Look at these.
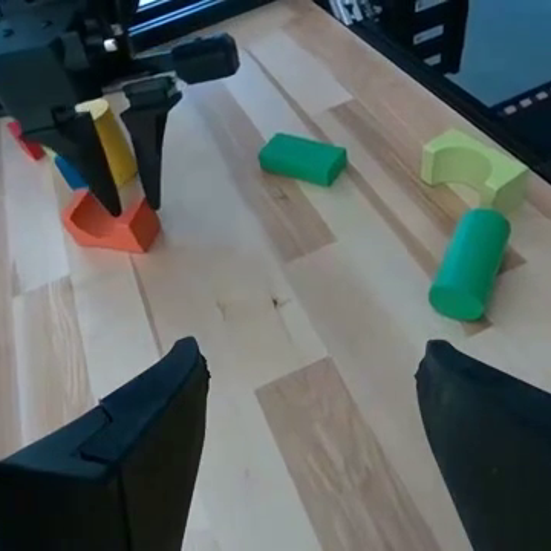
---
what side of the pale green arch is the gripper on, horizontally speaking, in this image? Left
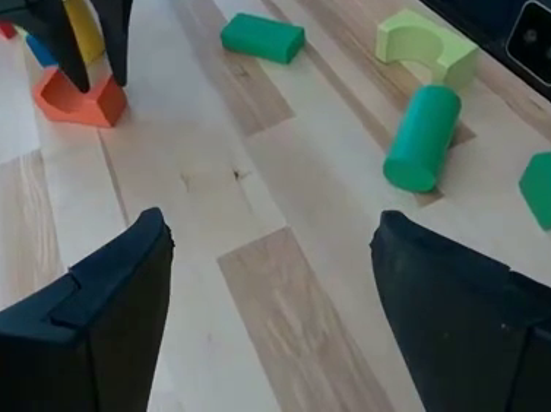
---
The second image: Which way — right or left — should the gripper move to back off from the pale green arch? Left
